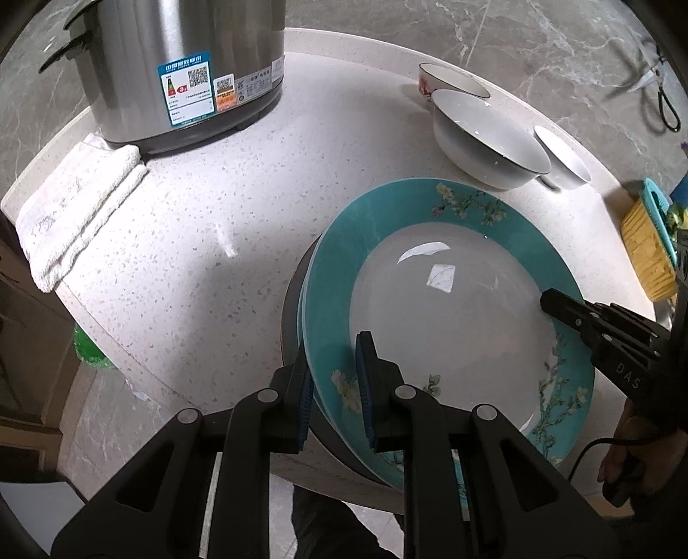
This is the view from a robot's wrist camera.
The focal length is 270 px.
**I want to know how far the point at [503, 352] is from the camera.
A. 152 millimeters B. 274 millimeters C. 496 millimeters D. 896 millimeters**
A

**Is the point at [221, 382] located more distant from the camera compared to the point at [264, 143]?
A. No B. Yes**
A

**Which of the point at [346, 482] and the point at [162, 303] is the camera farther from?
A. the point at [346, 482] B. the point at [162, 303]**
B

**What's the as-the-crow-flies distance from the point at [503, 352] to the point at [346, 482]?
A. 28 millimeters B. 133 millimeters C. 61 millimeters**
B

